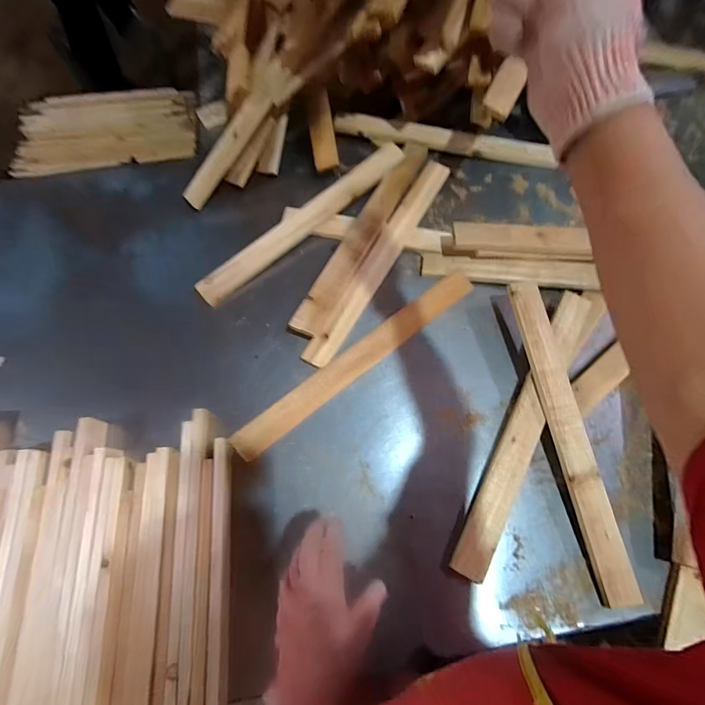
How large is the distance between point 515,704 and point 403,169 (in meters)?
0.815

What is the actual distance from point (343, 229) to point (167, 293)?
0.397 meters

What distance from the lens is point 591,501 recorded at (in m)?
0.550

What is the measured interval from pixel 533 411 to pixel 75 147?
1424 mm

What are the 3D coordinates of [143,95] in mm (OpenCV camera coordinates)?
(-647, -796, 1128)

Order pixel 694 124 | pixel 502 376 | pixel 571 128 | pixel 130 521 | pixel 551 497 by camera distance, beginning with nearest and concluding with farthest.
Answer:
pixel 571 128 < pixel 130 521 < pixel 551 497 < pixel 502 376 < pixel 694 124

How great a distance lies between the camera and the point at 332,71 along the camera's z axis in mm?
735

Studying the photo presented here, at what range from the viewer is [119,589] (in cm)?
49.5

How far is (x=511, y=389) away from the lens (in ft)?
2.137

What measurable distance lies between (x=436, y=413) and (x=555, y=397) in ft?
0.626

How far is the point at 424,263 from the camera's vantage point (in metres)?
0.724

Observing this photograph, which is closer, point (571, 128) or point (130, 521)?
point (571, 128)

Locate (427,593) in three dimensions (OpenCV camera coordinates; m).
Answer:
(0.108, 0.345, 0.522)

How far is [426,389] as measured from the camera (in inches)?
25.08

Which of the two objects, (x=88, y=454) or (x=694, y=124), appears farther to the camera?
(x=694, y=124)

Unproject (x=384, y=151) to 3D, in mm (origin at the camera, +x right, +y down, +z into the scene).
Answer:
(69, -433, 787)

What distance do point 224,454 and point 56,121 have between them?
1.231 metres

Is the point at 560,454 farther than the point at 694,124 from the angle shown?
No

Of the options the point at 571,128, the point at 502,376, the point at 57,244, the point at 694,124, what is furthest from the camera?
the point at 694,124

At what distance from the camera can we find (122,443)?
603 millimetres

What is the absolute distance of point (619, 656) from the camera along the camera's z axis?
8.06 inches

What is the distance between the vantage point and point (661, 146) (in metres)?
0.243

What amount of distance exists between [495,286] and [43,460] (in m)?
0.814
